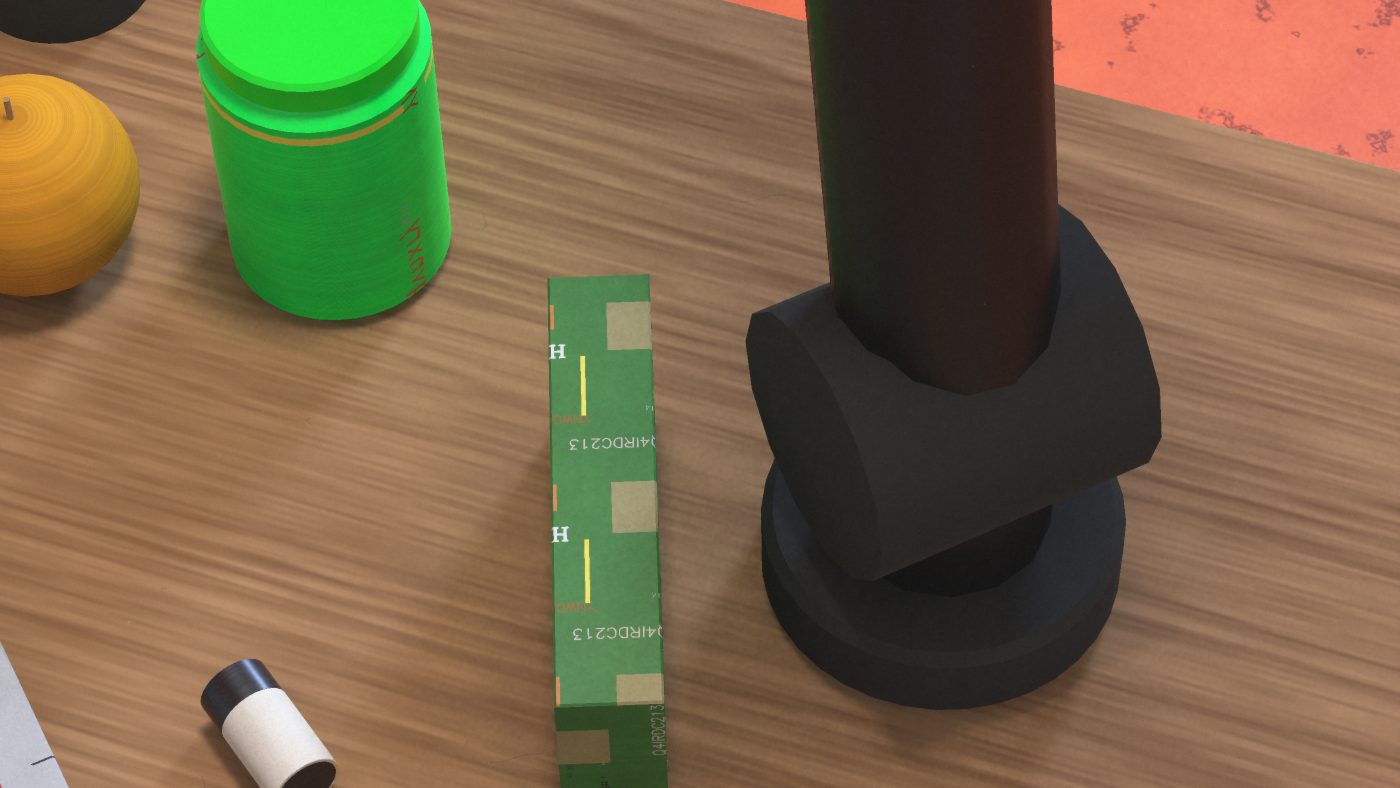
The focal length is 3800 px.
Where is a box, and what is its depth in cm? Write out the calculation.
Position in the image: (605, 535)
Edges: (551, 534), (658, 530)
Size in the image = sqrt((658 - 551)**2 + (534 - 530)**2) = 107 px
Real size ~ 3.6 cm
Depth = focal length * real size / size in the image = 3800 * 3.6 / 107 = 127.9 cm
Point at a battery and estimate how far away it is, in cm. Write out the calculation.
Position in the image: (266, 729)
Edges: (238, 756), (299, 712)
Size in the image = sqrt((299 - 238)**2 + (756 - 712)**2) = 75 px
Real size ~ 2.5 cm
Depth = focal length * real size / size in the image = 3800 * 2.5 / 75 = 126.7 cm
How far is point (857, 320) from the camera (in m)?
1.228
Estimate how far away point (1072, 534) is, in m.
1.332
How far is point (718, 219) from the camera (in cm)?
146.3
